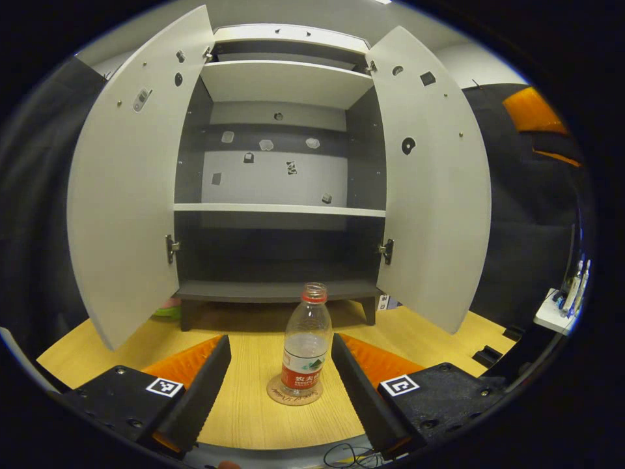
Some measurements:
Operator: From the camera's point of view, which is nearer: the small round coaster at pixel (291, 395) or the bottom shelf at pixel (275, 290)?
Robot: Closer: the small round coaster
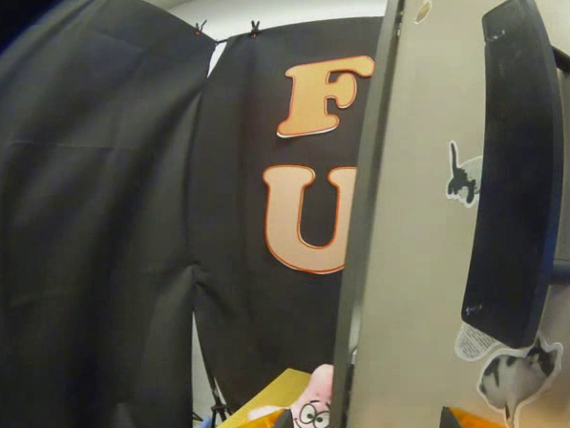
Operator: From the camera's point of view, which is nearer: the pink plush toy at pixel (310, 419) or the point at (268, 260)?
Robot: Closer: the pink plush toy at pixel (310, 419)
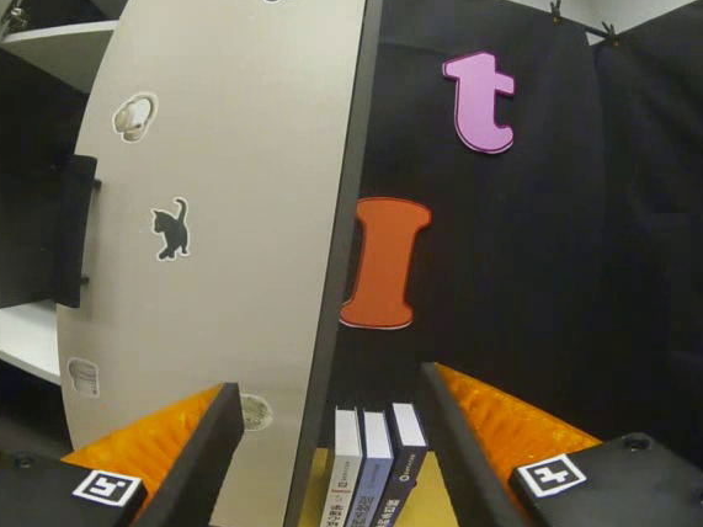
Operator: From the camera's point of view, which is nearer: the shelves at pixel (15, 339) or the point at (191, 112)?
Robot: Closer: the point at (191, 112)
